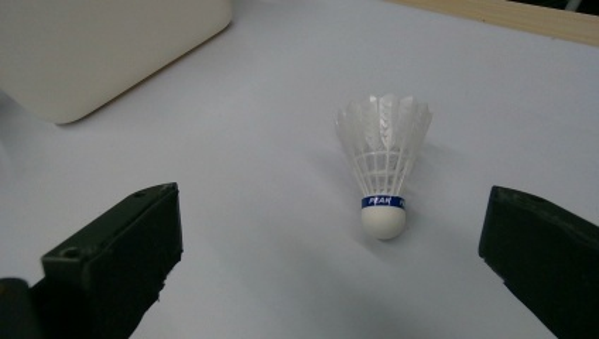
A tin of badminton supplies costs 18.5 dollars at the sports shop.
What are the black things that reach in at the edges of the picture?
They are the jaws of the gripper.

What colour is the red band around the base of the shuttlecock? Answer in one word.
Blue

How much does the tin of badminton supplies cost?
18.5 dollars

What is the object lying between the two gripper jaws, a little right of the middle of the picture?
a shuttlecock

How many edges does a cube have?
A cube has twelve edges.

Need to know the nearer one: the shuttlecock at pixel (382, 170) or the point at (575, 82).
The shuttlecock at pixel (382, 170).

